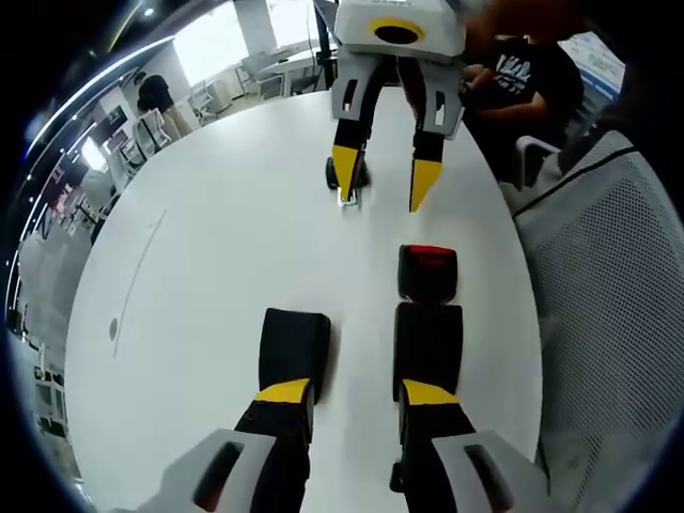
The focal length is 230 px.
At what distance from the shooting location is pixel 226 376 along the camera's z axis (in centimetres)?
17.5

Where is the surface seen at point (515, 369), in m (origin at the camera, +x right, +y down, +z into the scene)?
(0.142, 0.085, 0.148)

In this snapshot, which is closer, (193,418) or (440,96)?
(440,96)

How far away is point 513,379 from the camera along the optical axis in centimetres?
14.4

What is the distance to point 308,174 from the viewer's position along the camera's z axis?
28.3 cm

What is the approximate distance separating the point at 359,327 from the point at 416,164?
0.137m

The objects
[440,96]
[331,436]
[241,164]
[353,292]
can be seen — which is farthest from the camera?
[241,164]

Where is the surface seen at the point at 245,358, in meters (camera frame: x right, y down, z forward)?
(-0.099, 0.080, 0.182)

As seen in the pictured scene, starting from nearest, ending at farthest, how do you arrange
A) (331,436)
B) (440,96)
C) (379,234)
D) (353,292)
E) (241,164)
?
(440,96) → (331,436) → (353,292) → (379,234) → (241,164)

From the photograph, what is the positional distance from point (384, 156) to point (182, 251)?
1.035 feet

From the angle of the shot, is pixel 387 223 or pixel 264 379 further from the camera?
pixel 387 223

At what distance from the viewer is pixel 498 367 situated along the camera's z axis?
0.500 feet

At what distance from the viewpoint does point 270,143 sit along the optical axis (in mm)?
346

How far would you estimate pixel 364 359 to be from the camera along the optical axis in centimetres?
17.3

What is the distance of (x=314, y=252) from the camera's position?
224mm

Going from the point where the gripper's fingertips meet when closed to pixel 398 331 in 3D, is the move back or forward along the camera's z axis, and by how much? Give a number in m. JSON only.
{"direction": "forward", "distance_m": 0.037}

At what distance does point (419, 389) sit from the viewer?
9.0 cm

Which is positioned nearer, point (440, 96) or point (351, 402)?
point (440, 96)

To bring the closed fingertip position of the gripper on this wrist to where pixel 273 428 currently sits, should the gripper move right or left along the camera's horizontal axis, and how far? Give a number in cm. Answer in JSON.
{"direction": "left", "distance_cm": 3.2}

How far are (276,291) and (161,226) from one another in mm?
301

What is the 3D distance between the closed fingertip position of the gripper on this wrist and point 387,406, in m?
0.064

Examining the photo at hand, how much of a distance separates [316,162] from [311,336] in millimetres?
244

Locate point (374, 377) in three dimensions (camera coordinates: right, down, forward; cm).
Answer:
(1.7, 8.3, 16.5)

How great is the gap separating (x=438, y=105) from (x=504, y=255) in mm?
159

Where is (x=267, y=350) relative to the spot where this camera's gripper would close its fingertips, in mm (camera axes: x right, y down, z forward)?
(-68, 0, 41)

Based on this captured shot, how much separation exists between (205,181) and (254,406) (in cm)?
40.8

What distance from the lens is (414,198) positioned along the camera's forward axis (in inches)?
6.68
